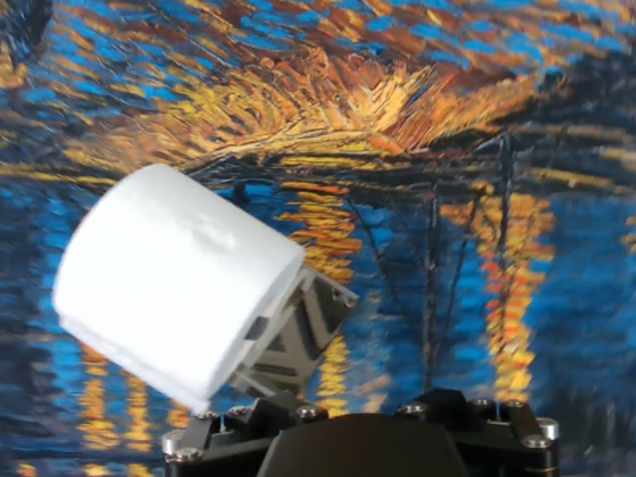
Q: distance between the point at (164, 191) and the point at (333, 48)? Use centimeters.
Somewhere around 17.2 centimeters.
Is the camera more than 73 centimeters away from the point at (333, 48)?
No.
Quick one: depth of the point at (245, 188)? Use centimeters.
45.7 centimeters or so.
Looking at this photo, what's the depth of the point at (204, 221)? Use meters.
About 0.362 meters from the camera.
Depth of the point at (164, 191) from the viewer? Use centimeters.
About 36.8 centimeters from the camera.
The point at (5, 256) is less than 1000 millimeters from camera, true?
Yes.
